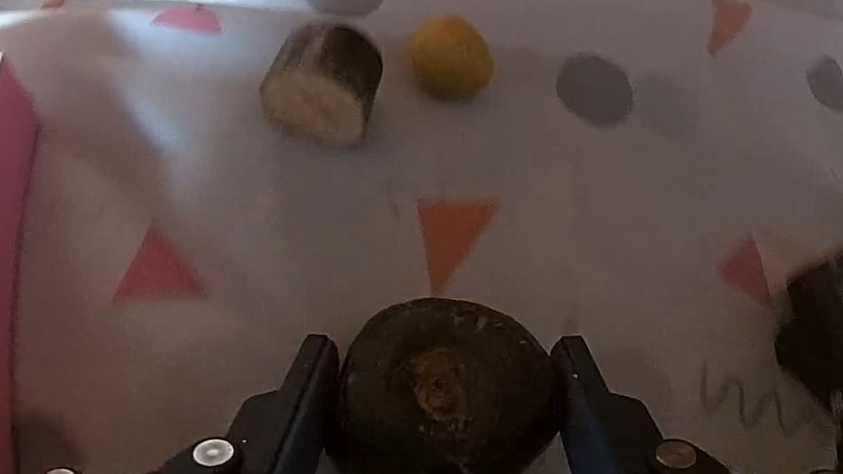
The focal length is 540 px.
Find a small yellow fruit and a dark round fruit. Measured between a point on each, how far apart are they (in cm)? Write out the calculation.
Small yellow fruit: pixel (453, 64), depth ≈ 17.1 cm
Dark round fruit: pixel (448, 396), depth ≈ 9.8 cm
Offset across the image ≈ 8.1 cm
Depth offset = 17.1 − 9.8 = 7.3 cm
Distance = √(offset across the image² + depth offset²) = √(8.1² + 7.3²) = 10.9 cm
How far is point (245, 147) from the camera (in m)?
0.15
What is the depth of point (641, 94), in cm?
19.5
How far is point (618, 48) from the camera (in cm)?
20.0
